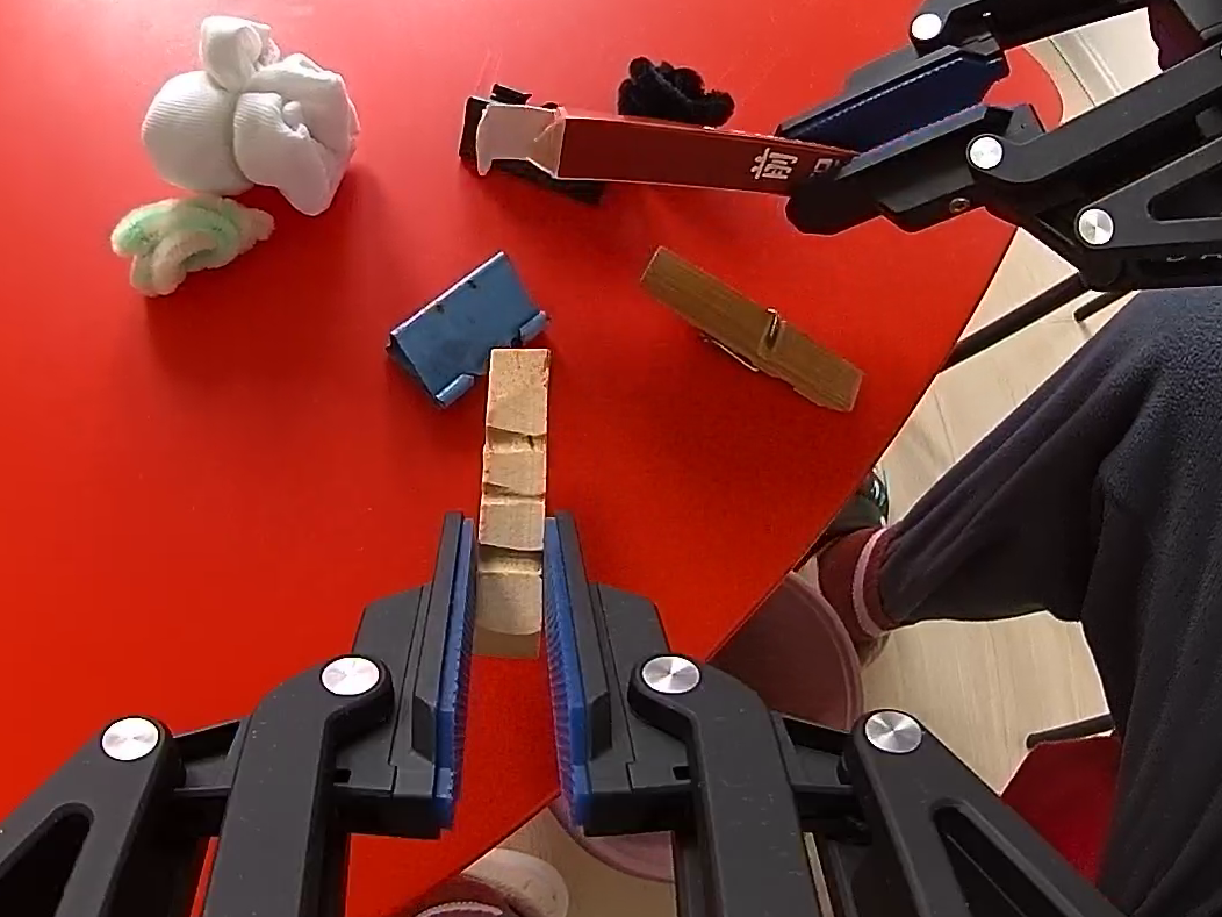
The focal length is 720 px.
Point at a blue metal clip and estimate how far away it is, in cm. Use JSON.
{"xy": [467, 327], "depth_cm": 15.2}
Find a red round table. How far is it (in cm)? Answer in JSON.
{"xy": [37, 391], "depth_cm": 14.9}
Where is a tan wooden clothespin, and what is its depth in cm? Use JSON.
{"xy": [752, 332], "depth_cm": 15.9}
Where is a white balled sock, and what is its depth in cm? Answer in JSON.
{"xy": [252, 123], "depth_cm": 14.2}
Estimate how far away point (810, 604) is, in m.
0.399
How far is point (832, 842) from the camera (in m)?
0.061
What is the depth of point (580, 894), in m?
0.479
